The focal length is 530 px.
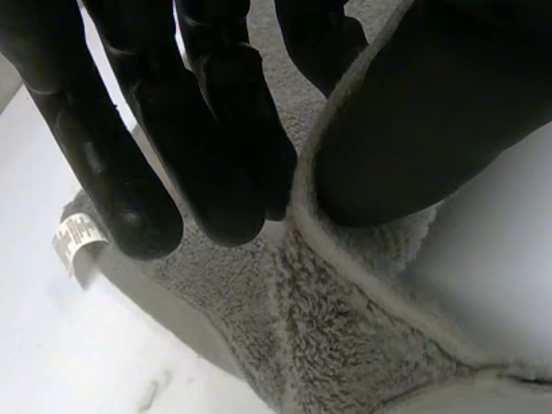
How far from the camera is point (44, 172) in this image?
0.51 metres

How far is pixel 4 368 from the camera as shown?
0.37 metres

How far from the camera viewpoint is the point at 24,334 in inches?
14.82

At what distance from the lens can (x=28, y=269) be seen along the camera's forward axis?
1.400 ft

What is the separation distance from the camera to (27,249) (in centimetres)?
44.8

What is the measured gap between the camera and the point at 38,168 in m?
0.53
